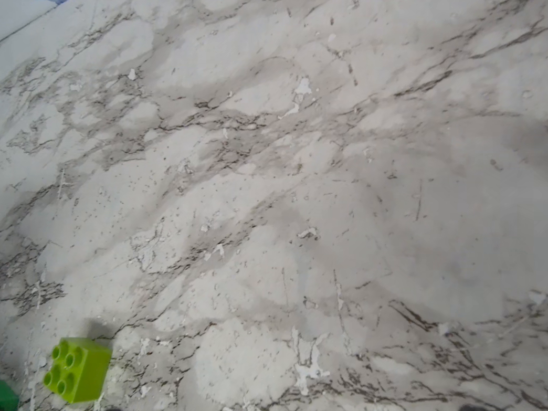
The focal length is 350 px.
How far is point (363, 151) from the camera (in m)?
0.20
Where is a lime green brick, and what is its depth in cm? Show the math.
Location: (80, 360)
Edges: (52, 362), (104, 379)
Size in the image = sqrt((104 - 52)^2 + (379 - 362)^2) = 55 px
Real size ≈ 3.7 cm
Distance from the camera = focal length * real size / size in the image = 350 * 3.7 / 55 = 23.5 cm
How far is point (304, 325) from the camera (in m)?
0.19
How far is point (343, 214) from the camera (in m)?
0.19
